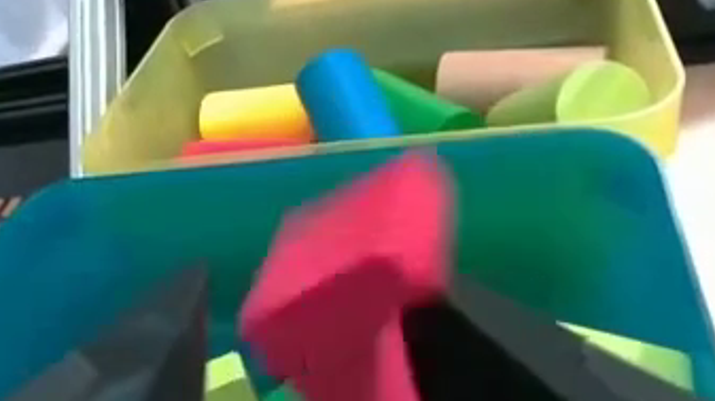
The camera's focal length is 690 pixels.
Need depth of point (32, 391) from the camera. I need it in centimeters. 6.1 centimeters
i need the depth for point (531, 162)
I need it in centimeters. 18.8 centimeters
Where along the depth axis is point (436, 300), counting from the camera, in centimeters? 9.3 centimeters
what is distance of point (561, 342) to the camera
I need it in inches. 3.1 inches
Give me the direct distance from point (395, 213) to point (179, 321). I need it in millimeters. 40 millimeters
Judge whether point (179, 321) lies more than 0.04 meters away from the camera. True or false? True
